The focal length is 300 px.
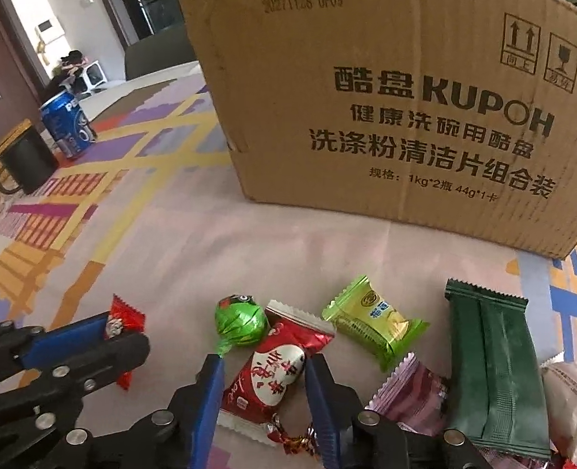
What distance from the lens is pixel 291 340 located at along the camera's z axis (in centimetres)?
11.5

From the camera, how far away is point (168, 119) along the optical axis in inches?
14.13

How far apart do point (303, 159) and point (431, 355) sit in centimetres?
11.9

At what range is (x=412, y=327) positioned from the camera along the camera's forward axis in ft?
0.388

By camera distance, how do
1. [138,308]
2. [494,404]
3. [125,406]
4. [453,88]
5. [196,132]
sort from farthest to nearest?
[196,132] → [138,308] → [125,406] → [453,88] → [494,404]

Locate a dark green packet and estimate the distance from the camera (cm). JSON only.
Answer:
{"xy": [489, 365], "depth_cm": 8.7}

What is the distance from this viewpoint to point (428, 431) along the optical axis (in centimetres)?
7.8

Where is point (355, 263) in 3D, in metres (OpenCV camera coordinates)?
(0.037, 0.015, 0.159)

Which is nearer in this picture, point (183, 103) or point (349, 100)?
point (349, 100)

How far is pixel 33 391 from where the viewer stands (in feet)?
0.197

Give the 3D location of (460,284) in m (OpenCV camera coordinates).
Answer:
(0.087, 0.021, 0.129)

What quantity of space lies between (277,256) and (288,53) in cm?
10.9

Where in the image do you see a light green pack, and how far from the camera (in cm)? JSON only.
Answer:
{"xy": [373, 324], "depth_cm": 11.9}

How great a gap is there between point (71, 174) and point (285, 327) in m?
0.390

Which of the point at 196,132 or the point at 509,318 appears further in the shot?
the point at 196,132

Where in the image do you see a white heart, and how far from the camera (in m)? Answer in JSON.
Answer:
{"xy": [275, 372], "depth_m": 0.107}

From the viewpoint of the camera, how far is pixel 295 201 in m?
0.187

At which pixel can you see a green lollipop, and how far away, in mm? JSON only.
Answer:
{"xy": [239, 320], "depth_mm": 123}

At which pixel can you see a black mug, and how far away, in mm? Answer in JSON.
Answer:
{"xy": [24, 164], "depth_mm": 316}

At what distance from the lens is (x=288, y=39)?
10.7cm

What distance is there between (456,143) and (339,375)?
12.0cm

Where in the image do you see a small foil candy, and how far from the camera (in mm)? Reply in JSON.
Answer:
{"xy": [296, 439], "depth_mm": 97}

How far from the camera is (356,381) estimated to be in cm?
11.6
